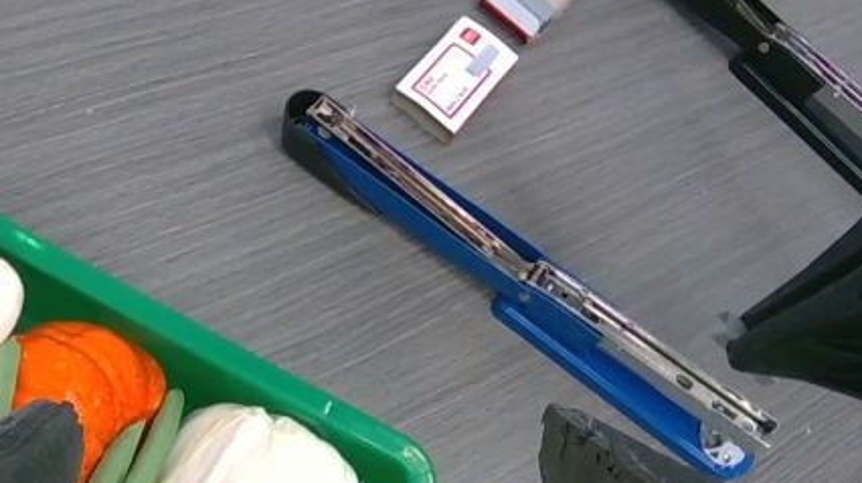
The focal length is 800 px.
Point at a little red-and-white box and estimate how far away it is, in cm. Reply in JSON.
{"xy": [456, 75], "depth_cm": 41.8}
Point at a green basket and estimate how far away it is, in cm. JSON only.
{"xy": [209, 368], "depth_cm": 28.8}
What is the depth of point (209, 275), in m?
0.361
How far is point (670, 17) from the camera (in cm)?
49.1
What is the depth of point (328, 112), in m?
0.369
